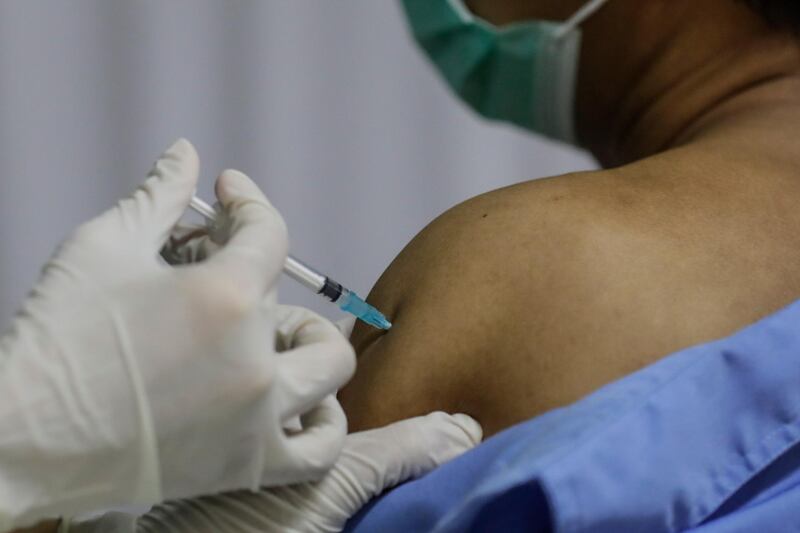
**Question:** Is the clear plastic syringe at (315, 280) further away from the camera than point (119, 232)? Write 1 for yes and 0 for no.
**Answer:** 1

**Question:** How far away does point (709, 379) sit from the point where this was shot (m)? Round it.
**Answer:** Approx. 0.47 metres.

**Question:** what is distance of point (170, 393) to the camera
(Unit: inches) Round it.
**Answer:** Approx. 18 inches.

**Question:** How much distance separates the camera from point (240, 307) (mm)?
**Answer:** Approx. 446 millimetres.

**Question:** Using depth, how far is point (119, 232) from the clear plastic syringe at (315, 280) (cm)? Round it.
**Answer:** Approx. 9 centimetres.

